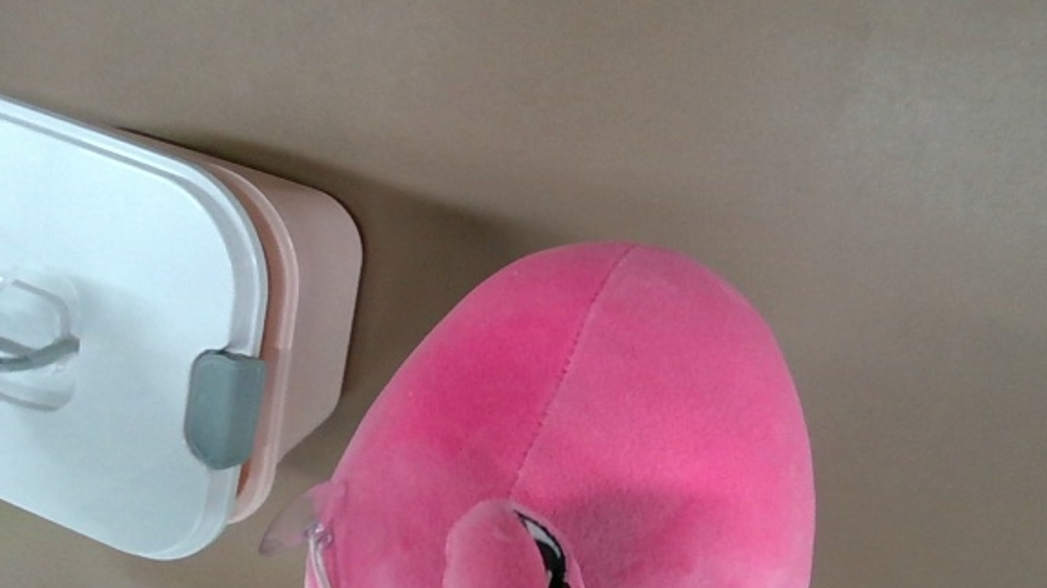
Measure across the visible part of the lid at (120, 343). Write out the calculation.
Physical size ≈ 26.5 cm
Opposite edges: (120, 139), (120, 547)
Apparent size = 547 - 139 = 408 px
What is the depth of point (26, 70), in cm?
56.3
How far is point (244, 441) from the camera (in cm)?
41.6
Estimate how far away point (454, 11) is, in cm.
47.4
